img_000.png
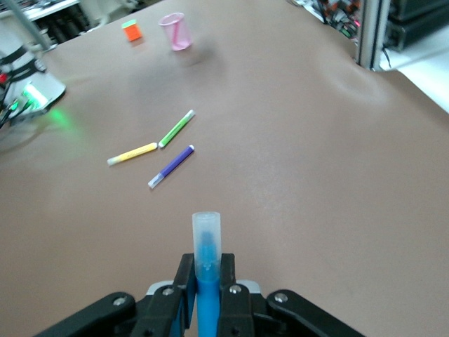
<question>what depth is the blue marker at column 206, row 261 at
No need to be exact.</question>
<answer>15 centimeters.</answer>
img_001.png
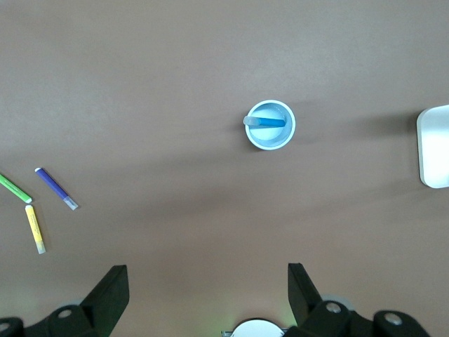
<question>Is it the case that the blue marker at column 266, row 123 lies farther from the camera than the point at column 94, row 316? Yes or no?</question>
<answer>Yes.</answer>
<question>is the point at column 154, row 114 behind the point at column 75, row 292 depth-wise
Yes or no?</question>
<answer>No.</answer>
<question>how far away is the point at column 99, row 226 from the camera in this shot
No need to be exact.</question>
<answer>68 centimeters.</answer>
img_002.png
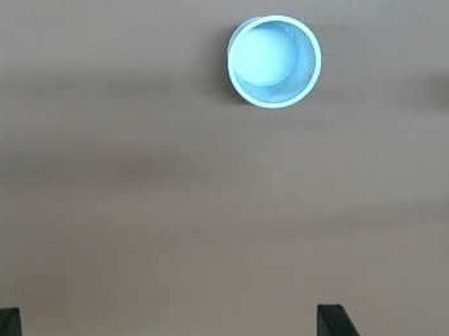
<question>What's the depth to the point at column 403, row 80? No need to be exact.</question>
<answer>58 centimeters.</answer>
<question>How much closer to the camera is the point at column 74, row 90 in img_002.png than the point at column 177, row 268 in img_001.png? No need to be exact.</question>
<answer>10 centimeters.</answer>
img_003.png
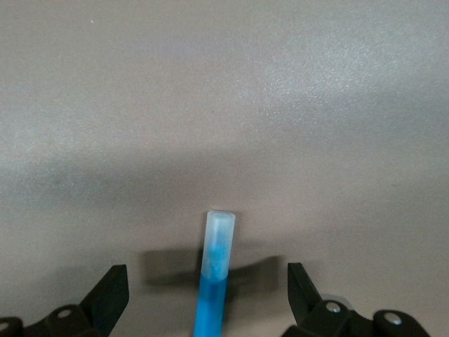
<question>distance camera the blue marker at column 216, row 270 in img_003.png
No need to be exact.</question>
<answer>15 centimeters.</answer>
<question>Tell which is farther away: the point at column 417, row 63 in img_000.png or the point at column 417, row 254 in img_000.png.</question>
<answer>The point at column 417, row 63 in img_000.png.</answer>
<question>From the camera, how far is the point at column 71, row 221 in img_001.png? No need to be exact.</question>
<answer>69 centimeters.</answer>
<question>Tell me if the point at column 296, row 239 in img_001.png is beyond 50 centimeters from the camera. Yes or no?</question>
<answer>Yes.</answer>
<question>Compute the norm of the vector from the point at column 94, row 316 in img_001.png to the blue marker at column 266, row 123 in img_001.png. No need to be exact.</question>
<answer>45 centimeters.</answer>
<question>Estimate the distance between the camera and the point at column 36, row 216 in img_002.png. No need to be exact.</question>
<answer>63 centimeters.</answer>
